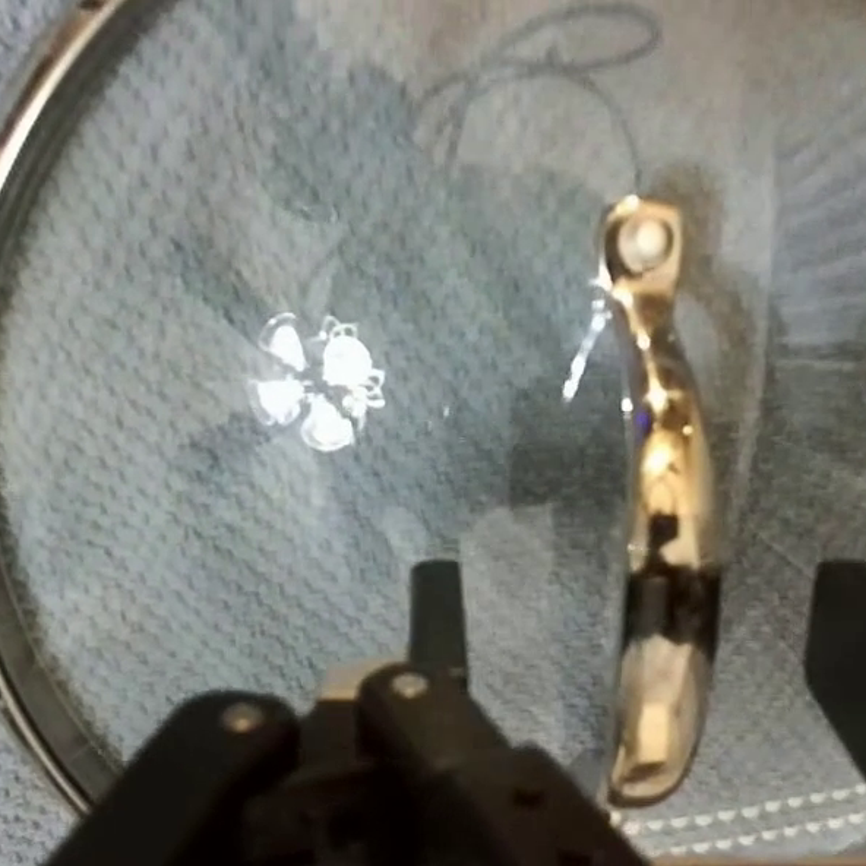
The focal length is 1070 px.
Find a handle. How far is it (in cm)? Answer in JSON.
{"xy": [673, 560], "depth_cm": 16.7}
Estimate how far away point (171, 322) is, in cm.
20.5
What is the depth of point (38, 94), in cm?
18.3
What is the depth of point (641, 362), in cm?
17.8
